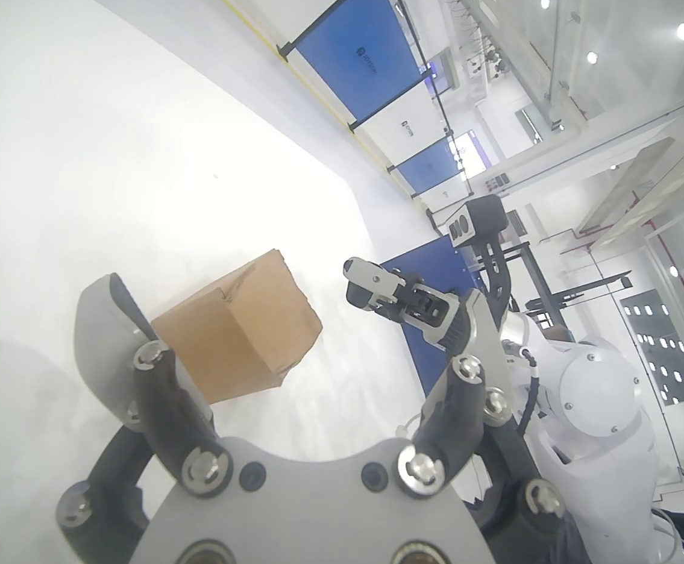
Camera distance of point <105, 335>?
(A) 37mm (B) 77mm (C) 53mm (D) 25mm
(B)
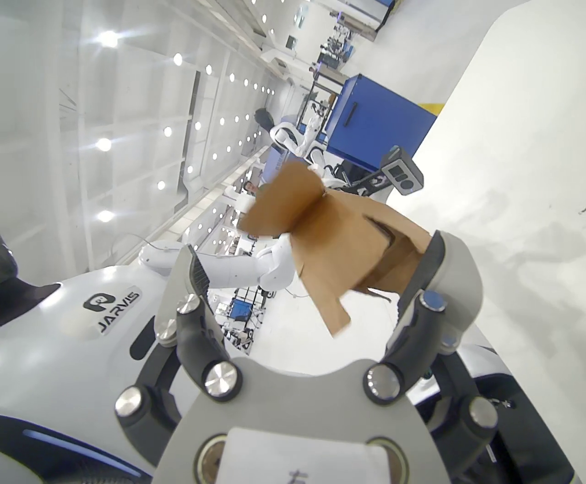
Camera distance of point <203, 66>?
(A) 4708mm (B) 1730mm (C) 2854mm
(A)
